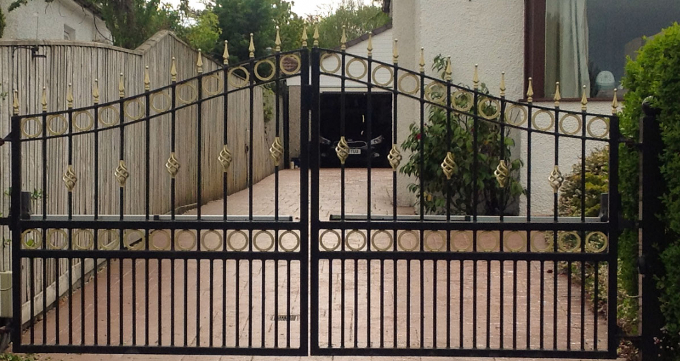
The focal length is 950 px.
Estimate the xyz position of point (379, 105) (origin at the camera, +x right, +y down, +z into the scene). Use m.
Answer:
(0.92, -1.74, 22.33)

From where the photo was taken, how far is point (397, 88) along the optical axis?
5.84 meters

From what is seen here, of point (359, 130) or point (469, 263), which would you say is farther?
point (359, 130)

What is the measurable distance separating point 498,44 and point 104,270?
5696 mm

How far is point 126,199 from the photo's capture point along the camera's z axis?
405 inches

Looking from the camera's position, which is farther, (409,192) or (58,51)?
(409,192)

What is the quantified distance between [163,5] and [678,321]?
14.4 metres

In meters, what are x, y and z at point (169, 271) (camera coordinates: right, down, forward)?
(-1.93, 1.02, 10.70)

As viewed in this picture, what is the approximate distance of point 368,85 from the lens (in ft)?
18.6

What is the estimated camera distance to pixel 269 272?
10.1m

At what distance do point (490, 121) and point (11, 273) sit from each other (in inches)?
123

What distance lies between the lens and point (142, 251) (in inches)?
232

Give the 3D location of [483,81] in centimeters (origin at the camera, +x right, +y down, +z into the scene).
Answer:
(184, -127, 1236)

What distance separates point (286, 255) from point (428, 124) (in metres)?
6.91

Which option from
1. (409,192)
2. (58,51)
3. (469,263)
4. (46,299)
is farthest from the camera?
(409,192)

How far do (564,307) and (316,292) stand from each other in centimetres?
306

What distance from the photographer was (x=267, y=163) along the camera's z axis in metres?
24.4

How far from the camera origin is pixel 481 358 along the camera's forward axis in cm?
653

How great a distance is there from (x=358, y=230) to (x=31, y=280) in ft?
6.96

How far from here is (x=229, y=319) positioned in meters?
7.72

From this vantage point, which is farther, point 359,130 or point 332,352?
point 359,130

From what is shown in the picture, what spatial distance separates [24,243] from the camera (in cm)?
618

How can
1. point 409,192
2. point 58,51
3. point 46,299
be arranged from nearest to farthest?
point 46,299, point 58,51, point 409,192
